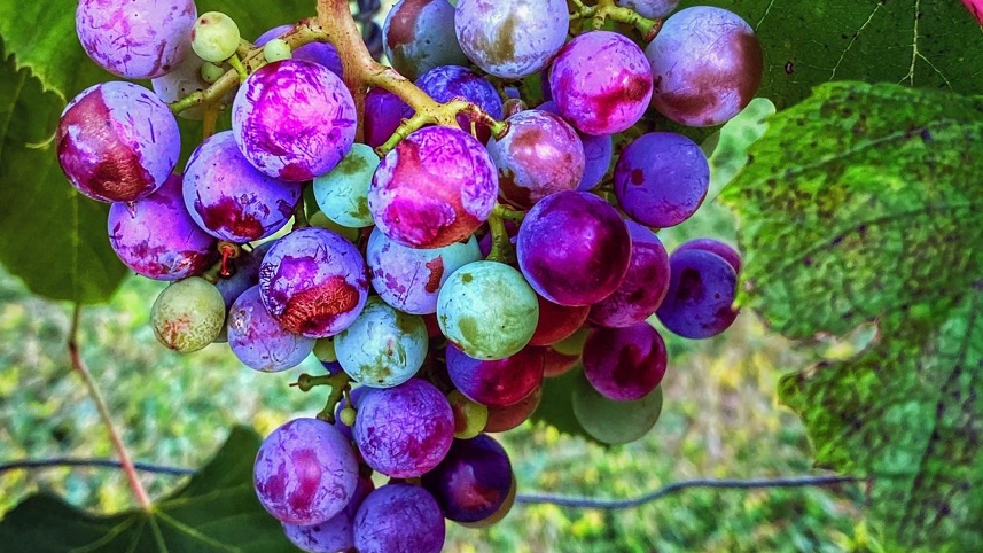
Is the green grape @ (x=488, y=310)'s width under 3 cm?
Yes.
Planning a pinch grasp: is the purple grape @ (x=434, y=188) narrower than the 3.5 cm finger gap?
Yes.
